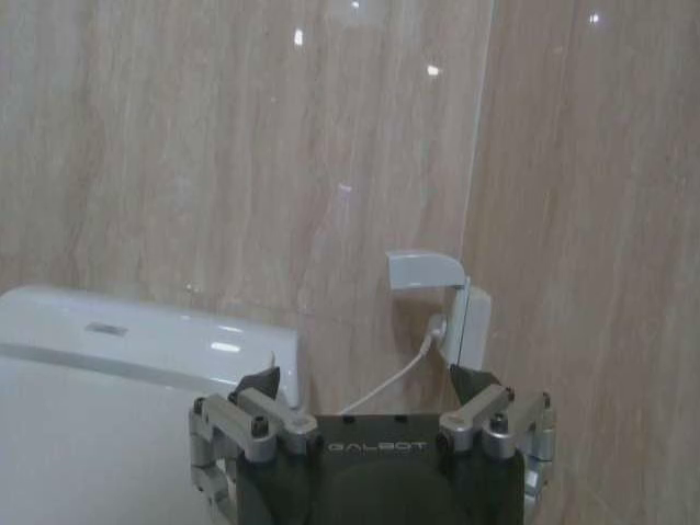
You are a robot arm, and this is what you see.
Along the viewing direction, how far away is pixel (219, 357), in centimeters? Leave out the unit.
37.8
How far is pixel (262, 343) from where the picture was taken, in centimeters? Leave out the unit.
43.2
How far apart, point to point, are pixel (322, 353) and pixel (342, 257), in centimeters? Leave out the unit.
13.3
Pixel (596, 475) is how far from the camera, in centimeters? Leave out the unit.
31.8
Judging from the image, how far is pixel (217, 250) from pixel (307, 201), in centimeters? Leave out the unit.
16.8
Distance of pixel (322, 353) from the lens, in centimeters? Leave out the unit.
62.4
